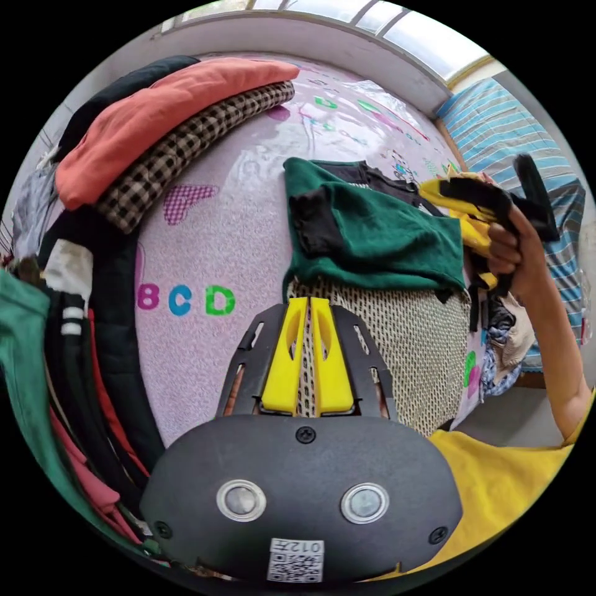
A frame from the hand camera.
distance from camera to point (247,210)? ~262 mm
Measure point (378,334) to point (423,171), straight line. ~707 mm
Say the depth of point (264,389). ~67 mm
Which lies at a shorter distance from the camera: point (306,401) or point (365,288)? point (306,401)
